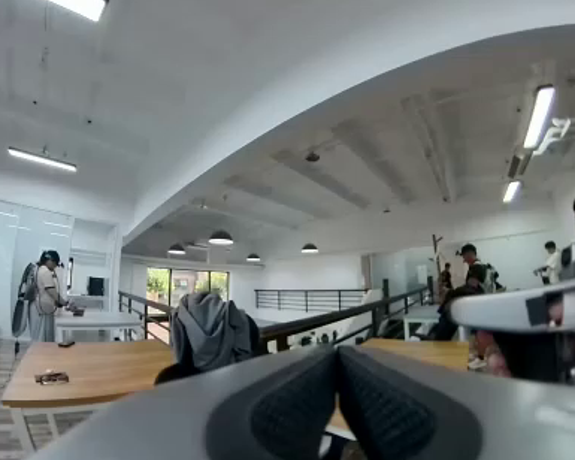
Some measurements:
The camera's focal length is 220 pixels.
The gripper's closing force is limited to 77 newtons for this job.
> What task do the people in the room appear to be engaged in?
Working at tables, possibly handling objects.
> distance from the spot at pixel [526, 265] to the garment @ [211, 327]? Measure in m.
6.89m
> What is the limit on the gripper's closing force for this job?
The gripper's closing force is limited to 77 newtons.
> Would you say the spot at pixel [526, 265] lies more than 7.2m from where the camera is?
no
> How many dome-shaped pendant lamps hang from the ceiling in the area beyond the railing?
There are four dome-shaped pendant lamps.
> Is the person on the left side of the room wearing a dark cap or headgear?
Yes, the person on the left is wearing dark headgear.
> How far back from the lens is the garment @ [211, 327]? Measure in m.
0.66m
